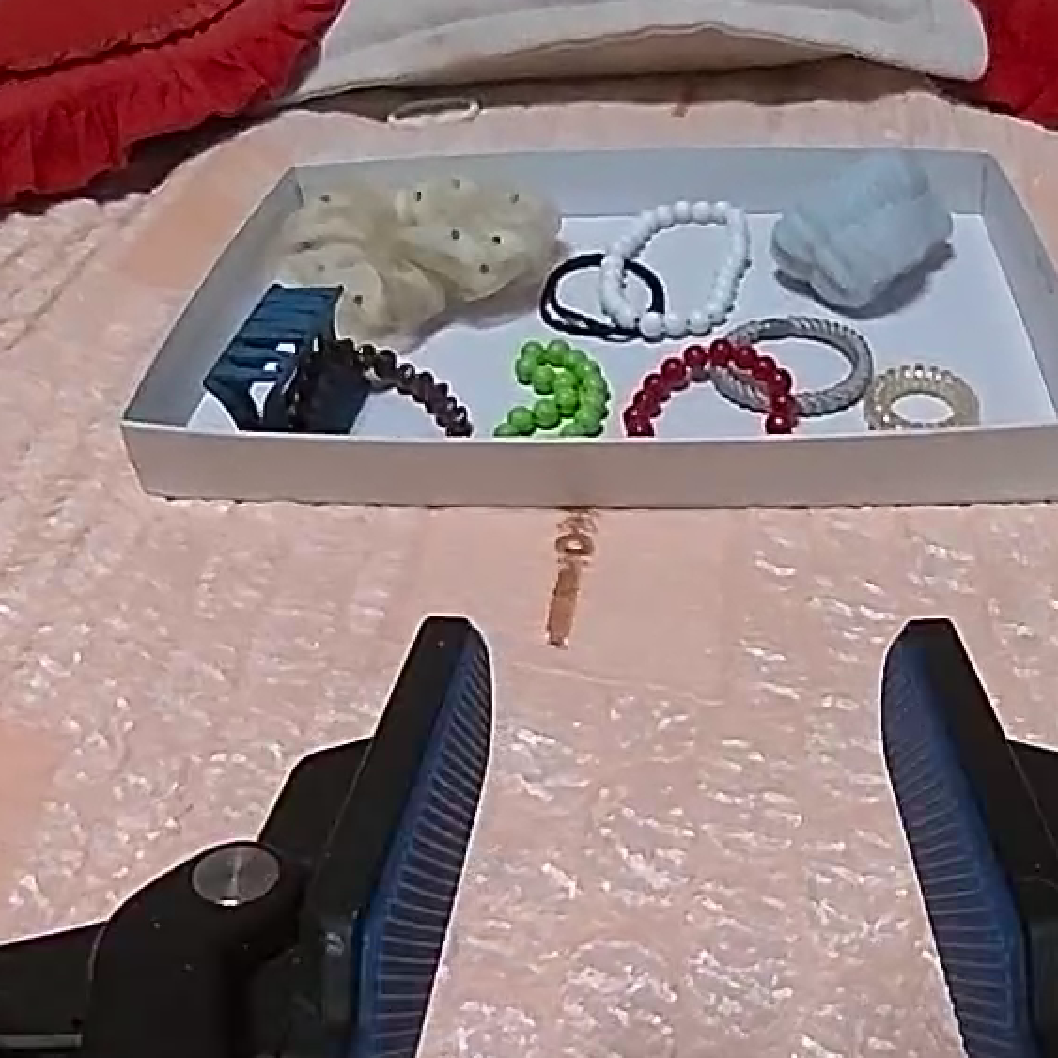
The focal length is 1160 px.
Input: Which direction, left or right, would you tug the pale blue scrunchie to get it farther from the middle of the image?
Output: right
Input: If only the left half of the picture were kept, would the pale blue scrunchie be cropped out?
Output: yes
